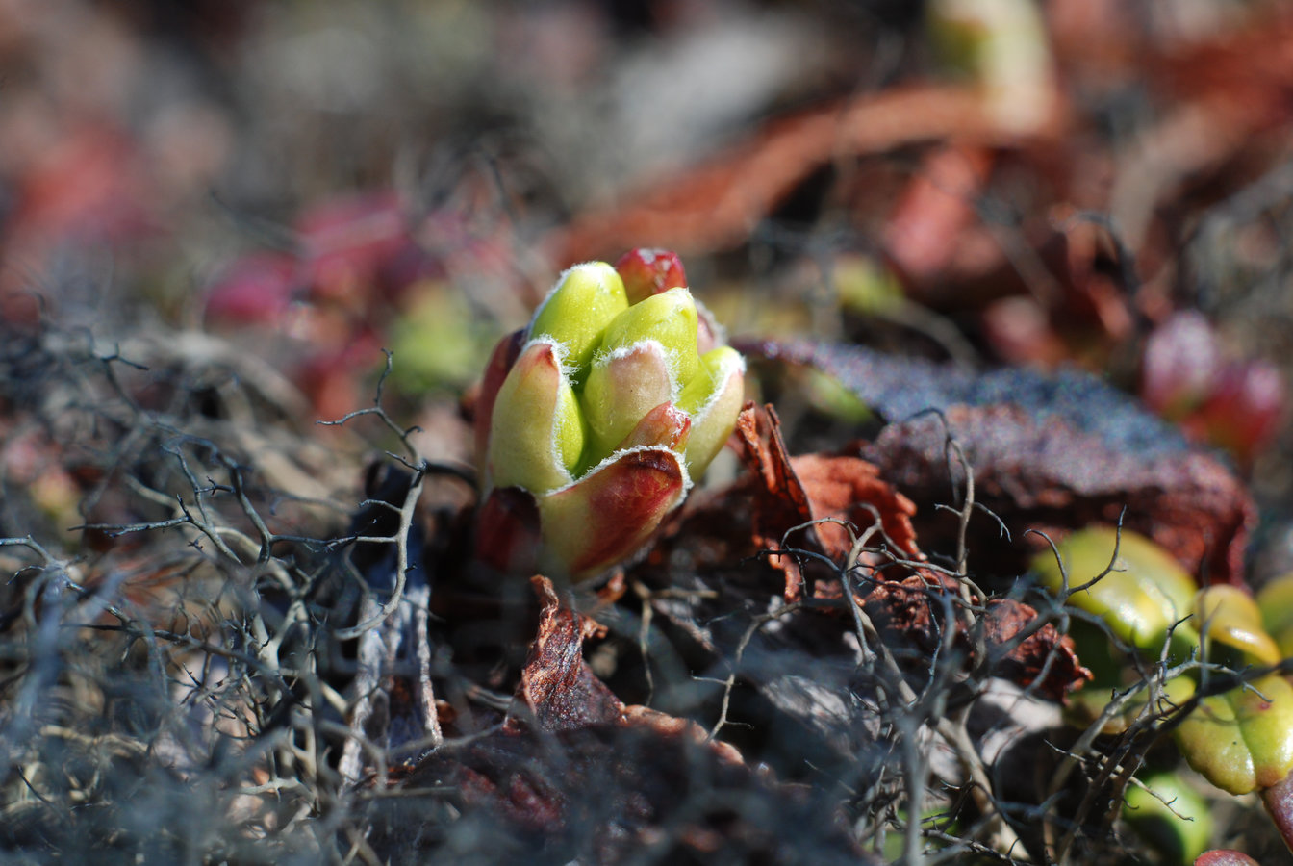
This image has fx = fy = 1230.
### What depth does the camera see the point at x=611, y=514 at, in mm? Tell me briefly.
Relative to the camera, the point at x=611, y=514 sits at a depth of 49 millimetres.

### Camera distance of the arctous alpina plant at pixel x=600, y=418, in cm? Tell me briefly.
The arctous alpina plant at pixel x=600, y=418 sits 5.0 centimetres from the camera.

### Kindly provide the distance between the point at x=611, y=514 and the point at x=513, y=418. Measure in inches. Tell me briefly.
Between the point at x=611, y=514 and the point at x=513, y=418, the distance is 0.2 inches.

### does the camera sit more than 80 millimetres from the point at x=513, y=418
No

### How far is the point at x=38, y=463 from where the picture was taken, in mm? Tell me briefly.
The point at x=38, y=463 appears at a camera distance of 67 millimetres.

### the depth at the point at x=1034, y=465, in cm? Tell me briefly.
The point at x=1034, y=465 is at a depth of 5.7 centimetres.

